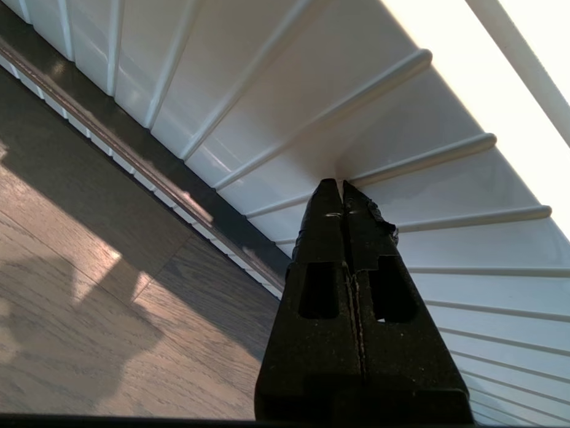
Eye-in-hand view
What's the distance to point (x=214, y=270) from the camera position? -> Roughly 471 mm.
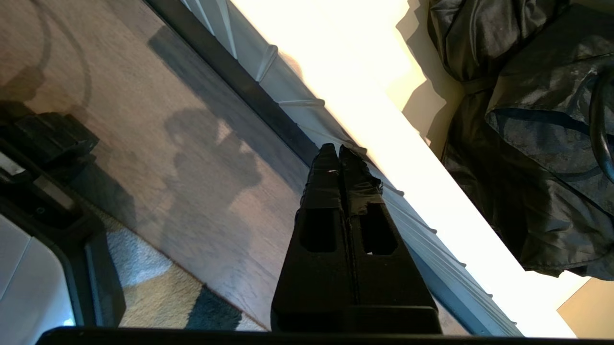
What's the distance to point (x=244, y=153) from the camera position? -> Roughly 505 mm.
